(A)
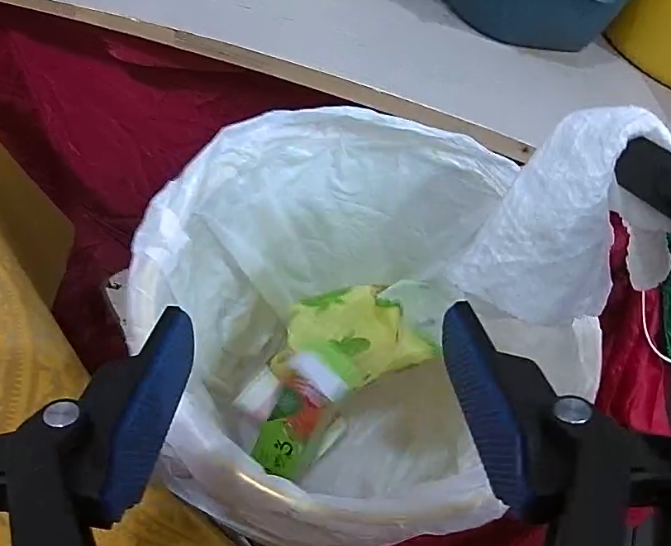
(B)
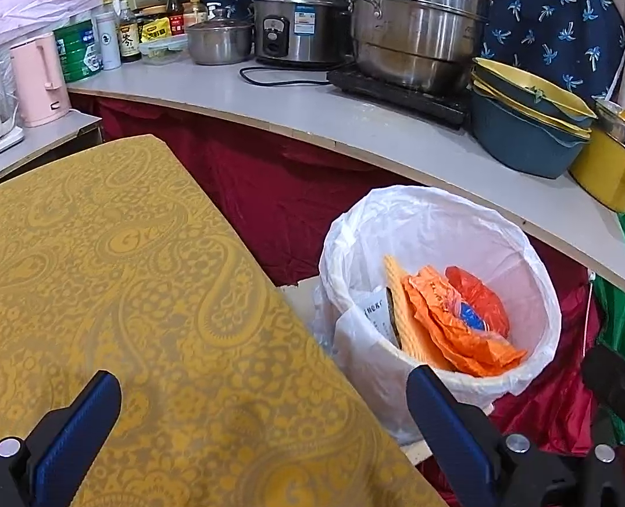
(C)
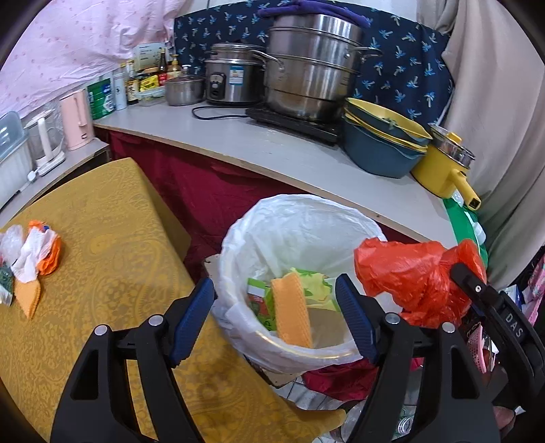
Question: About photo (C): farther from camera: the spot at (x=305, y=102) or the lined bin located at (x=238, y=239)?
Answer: The more distant is the spot at (x=305, y=102).

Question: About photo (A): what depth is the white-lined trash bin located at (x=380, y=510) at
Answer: Somewhere near 194 millimeters.

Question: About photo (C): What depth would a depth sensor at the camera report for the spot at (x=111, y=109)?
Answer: Estimated at 660 millimeters.

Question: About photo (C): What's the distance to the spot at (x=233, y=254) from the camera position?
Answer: The camera is 256 millimeters from the spot at (x=233, y=254).

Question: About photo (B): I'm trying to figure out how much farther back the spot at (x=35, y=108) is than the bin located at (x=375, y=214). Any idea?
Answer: The spot at (x=35, y=108) is farther by 264 millimeters.

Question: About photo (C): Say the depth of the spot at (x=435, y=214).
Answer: Estimated at 378 millimeters.

